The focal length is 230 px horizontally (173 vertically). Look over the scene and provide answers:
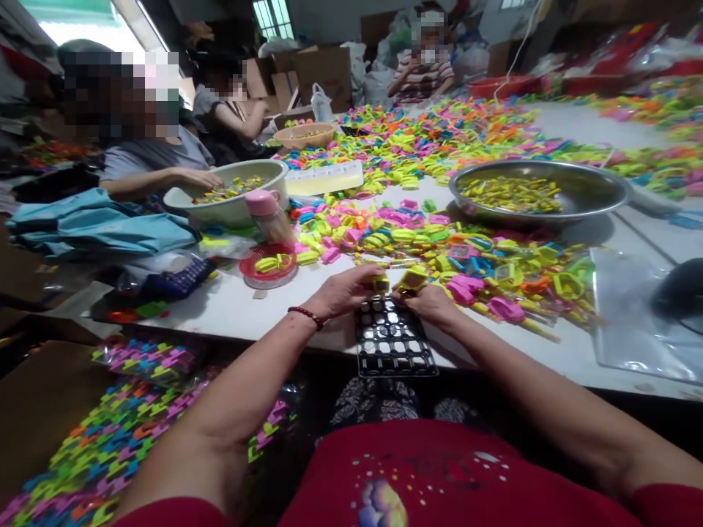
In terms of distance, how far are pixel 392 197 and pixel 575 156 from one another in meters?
0.621

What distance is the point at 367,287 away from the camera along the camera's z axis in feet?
1.287

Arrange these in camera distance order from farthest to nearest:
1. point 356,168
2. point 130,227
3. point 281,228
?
1. point 356,168
2. point 281,228
3. point 130,227

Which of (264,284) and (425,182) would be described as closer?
(264,284)

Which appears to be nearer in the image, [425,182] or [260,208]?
[260,208]

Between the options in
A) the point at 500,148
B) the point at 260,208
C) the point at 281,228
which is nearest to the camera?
the point at 260,208

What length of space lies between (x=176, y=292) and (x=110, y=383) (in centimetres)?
42.2

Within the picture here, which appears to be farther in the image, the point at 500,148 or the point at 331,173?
the point at 500,148

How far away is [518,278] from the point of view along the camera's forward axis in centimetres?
43.3

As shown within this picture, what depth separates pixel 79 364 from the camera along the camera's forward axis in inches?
21.58

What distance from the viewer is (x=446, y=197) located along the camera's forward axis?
0.798 metres

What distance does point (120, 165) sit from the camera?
0.644 m

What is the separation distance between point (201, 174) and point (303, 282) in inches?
21.03

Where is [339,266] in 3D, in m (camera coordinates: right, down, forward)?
(-0.033, 0.011, 0.572)

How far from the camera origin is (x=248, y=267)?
560 millimetres

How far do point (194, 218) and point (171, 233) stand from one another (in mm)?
246

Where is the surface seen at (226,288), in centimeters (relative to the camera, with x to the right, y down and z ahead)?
(-30.4, 8.1, 54.0)

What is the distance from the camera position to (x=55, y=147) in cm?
188.2

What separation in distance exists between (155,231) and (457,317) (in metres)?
0.549

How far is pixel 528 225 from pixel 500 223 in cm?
5.3

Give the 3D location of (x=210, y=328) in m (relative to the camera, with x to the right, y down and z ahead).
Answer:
(-0.293, 0.178, 0.459)

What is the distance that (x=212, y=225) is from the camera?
0.574 meters

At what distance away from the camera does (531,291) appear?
1.422ft
